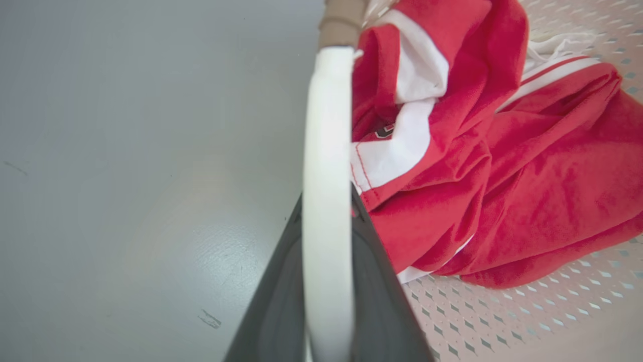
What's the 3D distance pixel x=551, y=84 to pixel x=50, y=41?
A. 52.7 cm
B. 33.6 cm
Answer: A.
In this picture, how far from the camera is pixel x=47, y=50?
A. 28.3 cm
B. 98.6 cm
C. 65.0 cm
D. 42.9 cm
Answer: A.
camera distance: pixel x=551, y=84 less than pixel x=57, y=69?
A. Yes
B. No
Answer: A.
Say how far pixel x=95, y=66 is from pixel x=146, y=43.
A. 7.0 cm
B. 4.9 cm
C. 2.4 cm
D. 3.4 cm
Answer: A.
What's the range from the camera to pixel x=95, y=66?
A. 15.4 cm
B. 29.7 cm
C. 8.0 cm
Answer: B.
